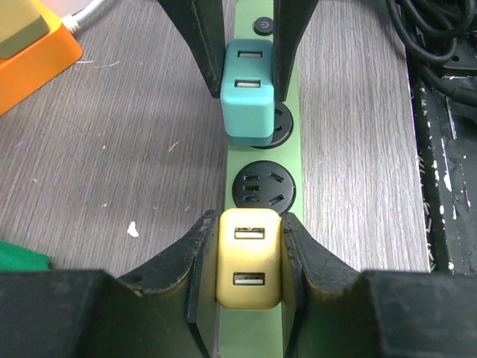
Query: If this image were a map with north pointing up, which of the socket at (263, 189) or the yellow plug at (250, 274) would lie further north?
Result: the socket
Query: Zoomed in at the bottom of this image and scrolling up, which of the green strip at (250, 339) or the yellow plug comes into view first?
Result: the green strip
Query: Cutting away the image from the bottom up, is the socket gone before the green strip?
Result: no
